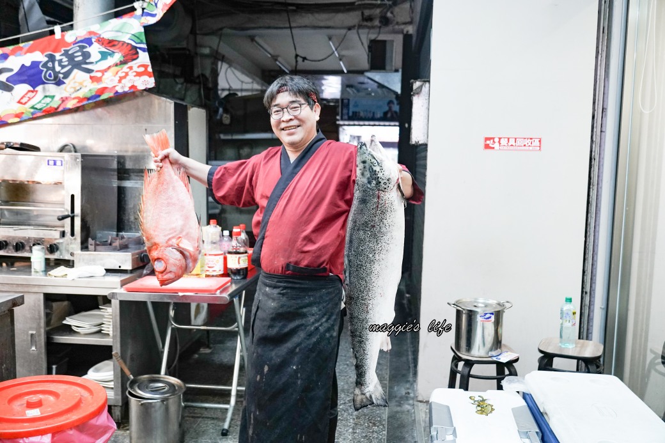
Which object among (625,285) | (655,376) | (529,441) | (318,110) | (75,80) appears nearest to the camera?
(529,441)

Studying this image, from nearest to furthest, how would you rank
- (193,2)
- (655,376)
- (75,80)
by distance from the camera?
(655,376), (75,80), (193,2)

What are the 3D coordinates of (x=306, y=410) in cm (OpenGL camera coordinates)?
(-11, -84, -232)

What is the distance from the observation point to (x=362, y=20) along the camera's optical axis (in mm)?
7102

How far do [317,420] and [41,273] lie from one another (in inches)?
101

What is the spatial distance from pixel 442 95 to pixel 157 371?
3.05 m

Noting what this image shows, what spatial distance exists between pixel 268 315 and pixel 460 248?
6.08 feet

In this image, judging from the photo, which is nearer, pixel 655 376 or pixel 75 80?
pixel 655 376

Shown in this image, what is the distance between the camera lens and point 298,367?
2301mm

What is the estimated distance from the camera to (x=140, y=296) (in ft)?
11.0

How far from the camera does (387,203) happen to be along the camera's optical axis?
1.60 meters

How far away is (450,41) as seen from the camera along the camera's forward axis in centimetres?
358

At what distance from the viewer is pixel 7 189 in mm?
4324

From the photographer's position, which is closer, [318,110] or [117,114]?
[318,110]

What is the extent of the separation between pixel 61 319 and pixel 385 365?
110 inches

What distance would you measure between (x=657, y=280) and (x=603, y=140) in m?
1.09

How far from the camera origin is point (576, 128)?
3559mm

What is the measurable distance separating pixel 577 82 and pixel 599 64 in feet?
0.68

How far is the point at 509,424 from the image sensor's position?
1970 millimetres

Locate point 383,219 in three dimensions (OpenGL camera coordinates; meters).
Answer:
(0.16, 0.01, -1.61)

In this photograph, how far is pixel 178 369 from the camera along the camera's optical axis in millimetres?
4660

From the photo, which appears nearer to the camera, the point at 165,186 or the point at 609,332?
the point at 165,186

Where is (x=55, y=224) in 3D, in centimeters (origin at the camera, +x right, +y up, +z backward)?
(-216, -2, -409)
